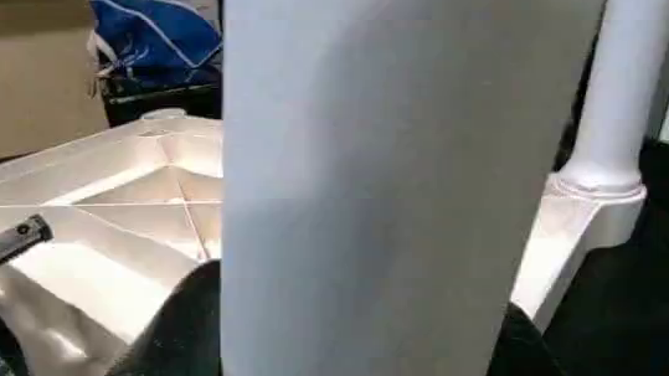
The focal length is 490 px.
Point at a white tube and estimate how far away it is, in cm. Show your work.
Pixel: (631, 104)
Edge pixels: (596, 57), (659, 71)
Size in the image = √((659 − 596)² + (71 − 57)²) = 65 px
Actual size ≈ 4.0 cm
Distance from the camera = focal length × actual size ÷ size in the image = 490 × 4.0 ÷ 65 = 30.2 cm
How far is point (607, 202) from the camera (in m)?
0.317
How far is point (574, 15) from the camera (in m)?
0.045
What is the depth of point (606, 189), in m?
0.329
